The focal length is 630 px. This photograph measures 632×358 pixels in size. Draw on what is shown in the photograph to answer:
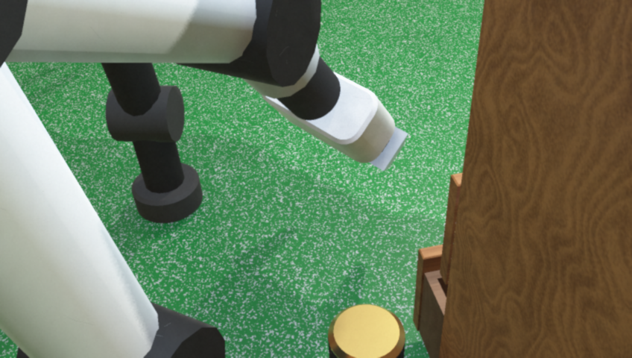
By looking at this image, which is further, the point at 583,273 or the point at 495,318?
the point at 495,318

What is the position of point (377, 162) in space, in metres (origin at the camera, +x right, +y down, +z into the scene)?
(0.058, -0.016, 0.591)

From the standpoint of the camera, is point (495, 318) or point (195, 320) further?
point (195, 320)

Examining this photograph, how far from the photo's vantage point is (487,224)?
0.30 metres

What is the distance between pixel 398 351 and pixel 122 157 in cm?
52.3

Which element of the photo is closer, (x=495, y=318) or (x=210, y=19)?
(x=495, y=318)

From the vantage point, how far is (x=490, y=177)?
0.29 metres

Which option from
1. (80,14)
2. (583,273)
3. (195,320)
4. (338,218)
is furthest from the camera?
(338,218)

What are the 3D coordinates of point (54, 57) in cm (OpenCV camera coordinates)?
(-10.9, -5.0, 26.0)

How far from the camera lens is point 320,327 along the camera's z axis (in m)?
0.59

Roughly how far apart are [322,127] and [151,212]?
0.26 meters

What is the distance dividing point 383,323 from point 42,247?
9.91 inches

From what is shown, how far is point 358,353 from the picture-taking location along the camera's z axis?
41.5 centimetres

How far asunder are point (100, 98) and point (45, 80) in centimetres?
12.1

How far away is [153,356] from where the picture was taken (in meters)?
0.33

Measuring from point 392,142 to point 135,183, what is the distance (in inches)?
12.23

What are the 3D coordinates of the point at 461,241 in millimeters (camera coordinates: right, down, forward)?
(79, 34, 341)

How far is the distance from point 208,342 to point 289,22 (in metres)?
0.21

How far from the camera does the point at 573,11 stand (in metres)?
0.20

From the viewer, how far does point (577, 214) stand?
0.717ft

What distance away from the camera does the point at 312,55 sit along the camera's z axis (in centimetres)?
46.5

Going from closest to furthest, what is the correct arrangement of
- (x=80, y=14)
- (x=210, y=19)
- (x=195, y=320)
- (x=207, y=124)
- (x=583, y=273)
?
1. (x=583, y=273)
2. (x=80, y=14)
3. (x=210, y=19)
4. (x=195, y=320)
5. (x=207, y=124)

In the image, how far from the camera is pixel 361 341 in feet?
1.38
